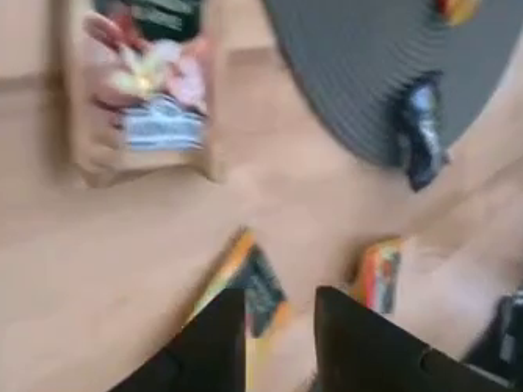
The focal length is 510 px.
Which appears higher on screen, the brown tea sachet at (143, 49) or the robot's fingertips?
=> The brown tea sachet at (143, 49)
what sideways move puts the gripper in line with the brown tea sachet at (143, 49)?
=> Left 39 millimetres
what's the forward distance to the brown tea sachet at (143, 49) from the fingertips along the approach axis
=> About 69 millimetres
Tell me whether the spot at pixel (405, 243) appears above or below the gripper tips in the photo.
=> Above
